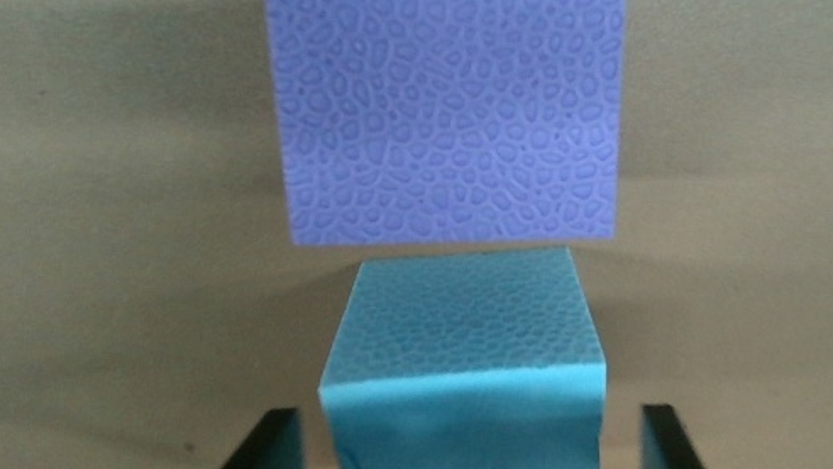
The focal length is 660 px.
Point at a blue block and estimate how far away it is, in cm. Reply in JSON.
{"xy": [464, 381], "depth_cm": 12.9}
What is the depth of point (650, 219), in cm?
18.6
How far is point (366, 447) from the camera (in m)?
0.131
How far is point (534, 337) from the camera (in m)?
0.142
